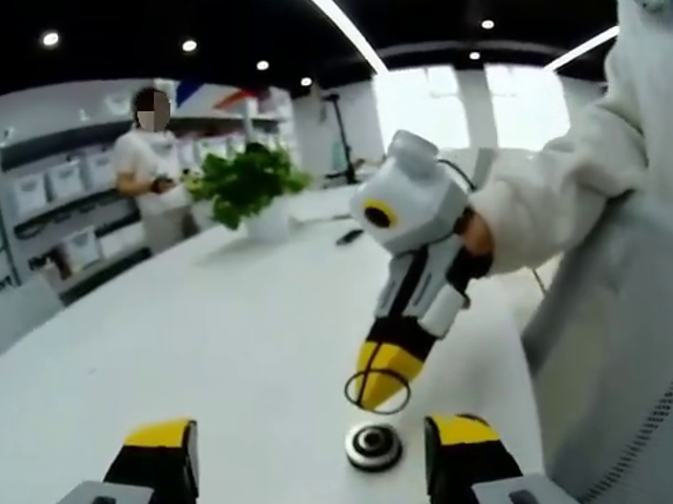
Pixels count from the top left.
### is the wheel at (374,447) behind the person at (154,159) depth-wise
No

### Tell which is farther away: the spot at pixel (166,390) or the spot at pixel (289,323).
The spot at pixel (289,323)

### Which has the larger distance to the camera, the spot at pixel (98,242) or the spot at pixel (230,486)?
The spot at pixel (98,242)

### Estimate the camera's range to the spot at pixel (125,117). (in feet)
5.6 feet

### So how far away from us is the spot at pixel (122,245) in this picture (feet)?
6.4 feet

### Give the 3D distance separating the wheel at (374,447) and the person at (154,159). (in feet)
5.2 feet

